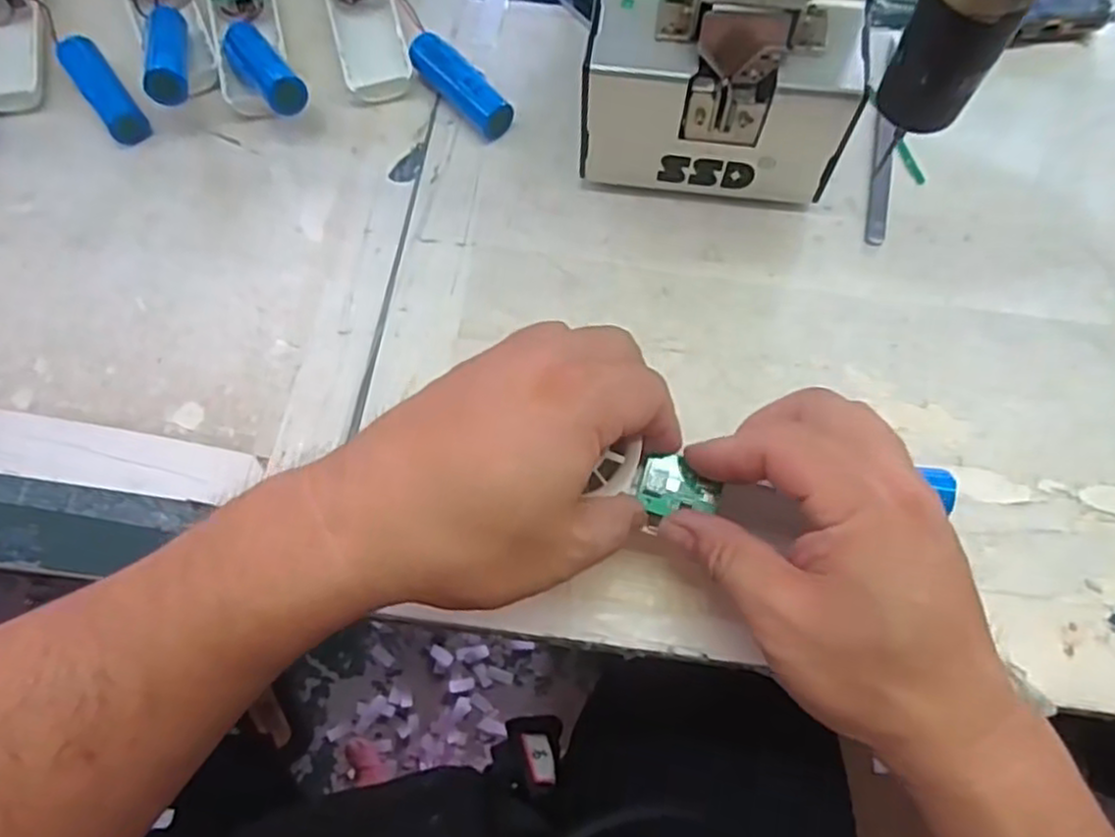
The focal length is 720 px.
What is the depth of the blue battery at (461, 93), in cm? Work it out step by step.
Edge pixels: (412, 38), (508, 129)
Real size ~ 7.6 cm
Size in the image = sqrt((508 - 412)**2 + (129 - 38)**2) = 132 px
Distance = focal length * real size / size in the image = 720 * 7.6 / 132 = 41.5 cm
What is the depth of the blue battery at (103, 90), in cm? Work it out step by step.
Edge pixels: (65, 36), (139, 143)
Real size ~ 7.4 cm
Size in the image = sqrt((139 - 65)**2 + (143 - 36)**2) = 130 px
Distance = focal length * real size / size in the image = 720 * 7.4 / 130 = 41.0 cm
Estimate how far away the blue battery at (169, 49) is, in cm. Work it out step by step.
Edge pixels: (166, 4), (166, 106)
Real size ~ 5.7 cm
Size in the image = 106 - 4 = 102 px
Distance = focal length * real size / size in the image = 720 * 5.7 / 102 = 40.2 cm
